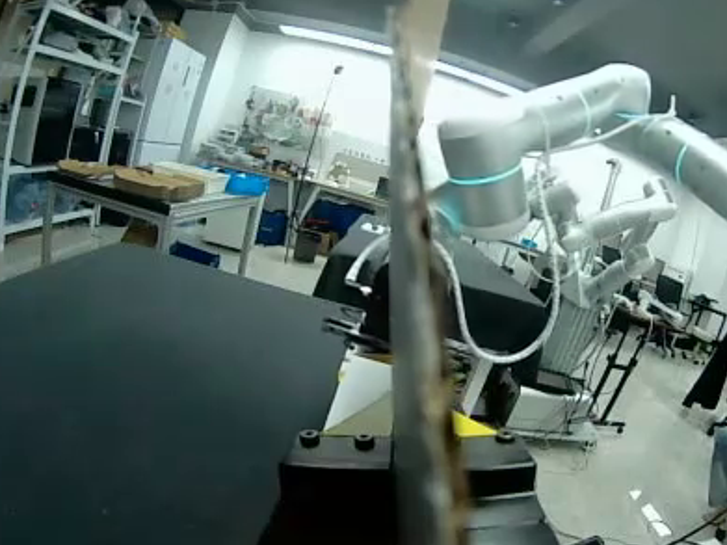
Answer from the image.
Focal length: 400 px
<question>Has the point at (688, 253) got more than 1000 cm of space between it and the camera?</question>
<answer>No</answer>
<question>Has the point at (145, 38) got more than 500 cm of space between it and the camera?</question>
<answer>No</answer>
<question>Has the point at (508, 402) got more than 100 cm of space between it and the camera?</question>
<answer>Yes</answer>
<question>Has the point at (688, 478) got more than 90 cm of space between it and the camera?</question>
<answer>Yes</answer>
